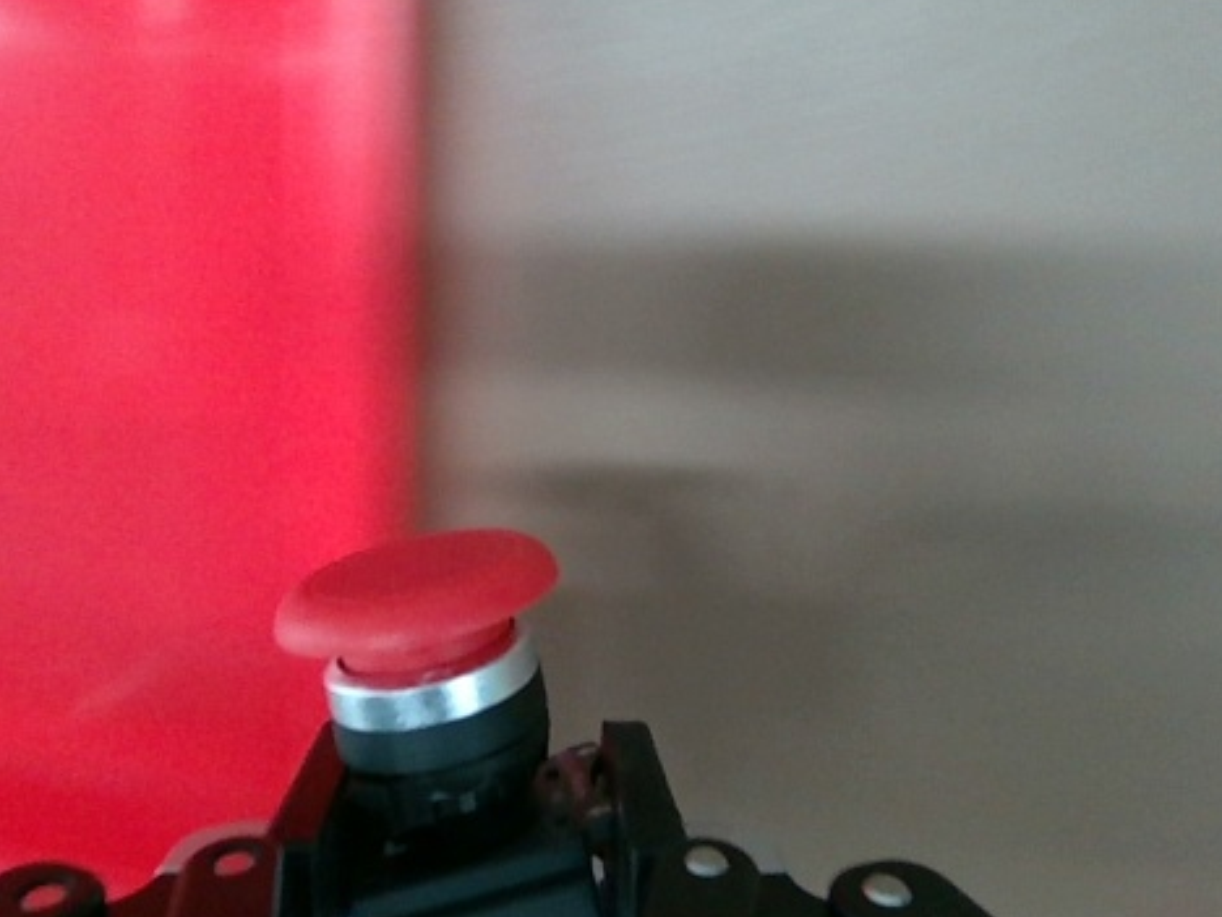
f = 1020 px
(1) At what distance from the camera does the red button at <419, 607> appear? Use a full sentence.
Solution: The red button at <419, 607> sits 13.0 cm from the camera.
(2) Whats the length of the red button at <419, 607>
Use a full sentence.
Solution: The estimate for the length of the red button at <419, 607> is 3.9 cm.
